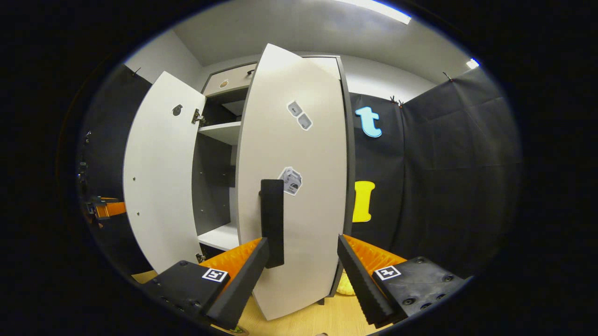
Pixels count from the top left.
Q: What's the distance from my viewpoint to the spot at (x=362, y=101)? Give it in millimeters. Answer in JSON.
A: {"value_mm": 1123}
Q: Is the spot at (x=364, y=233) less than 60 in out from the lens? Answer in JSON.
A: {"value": true}
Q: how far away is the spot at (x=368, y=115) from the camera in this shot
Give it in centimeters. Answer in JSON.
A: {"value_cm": 109.6}
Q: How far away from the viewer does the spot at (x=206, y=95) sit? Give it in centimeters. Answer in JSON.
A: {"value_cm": 41.4}
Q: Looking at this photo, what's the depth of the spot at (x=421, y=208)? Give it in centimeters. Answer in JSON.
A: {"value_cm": 74.6}
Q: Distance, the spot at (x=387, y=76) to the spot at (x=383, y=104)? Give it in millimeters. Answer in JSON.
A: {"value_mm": 676}
